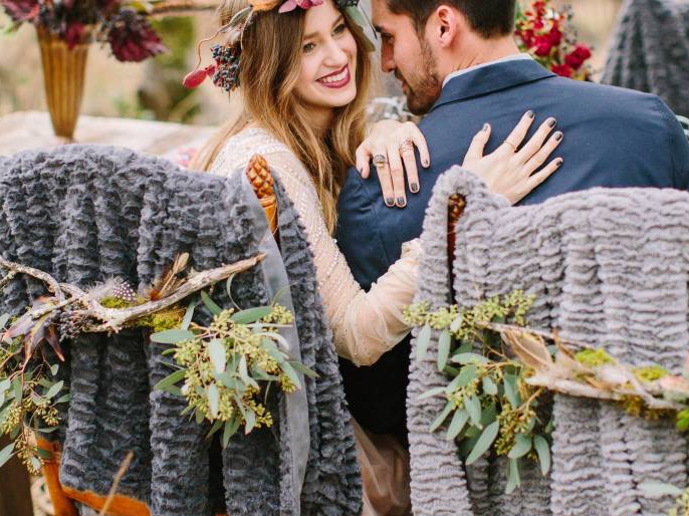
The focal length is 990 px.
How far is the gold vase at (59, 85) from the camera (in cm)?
234.0
